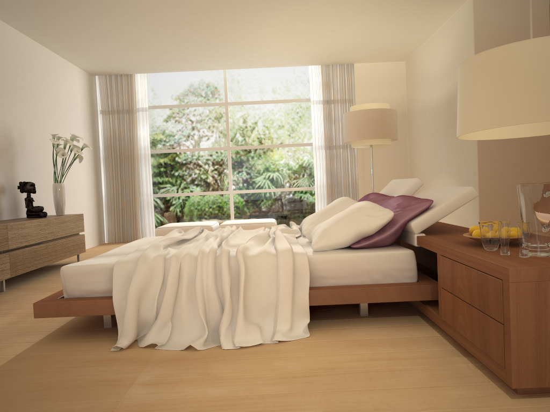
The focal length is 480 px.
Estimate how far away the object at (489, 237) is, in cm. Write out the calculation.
Edge pixels: (488, 220), (490, 251)
True size ~ 15.0 cm
Size in pixels = sqrt((490 - 488)**2 + (251 - 220)**2) = 31 px
Distance from the camera = focal length * true size / size in pixels = 480 * 15.0 / 31 = 232.3 cm
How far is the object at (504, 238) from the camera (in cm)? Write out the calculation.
Edge pixels: (504, 221), (504, 255)
True size ~ 15.8 cm
Size in pixels = 255 - 221 = 34 px
Distance from the camera = focal length * true size / size in pixels = 480 * 15.8 / 34 = 223.1 cm
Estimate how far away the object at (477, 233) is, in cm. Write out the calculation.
Edge pixels: (468, 231), (517, 232)
True size ~ 26.3 cm
Size in pixels = sqrt((517 - 468)**2 + (232 - 231)**2) = 49 px
Distance from the camera = focal length * true size / size in pixels = 480 * 26.3 / 49 = 257.6 cm
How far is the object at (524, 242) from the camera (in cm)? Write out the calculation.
Edge pixels: (523, 222), (523, 257)
True size ~ 15.9 cm
Size in pixels = 257 - 222 = 35 px
Distance from the camera = focal length * true size / size in pixels = 480 * 15.9 / 35 = 218.1 cm
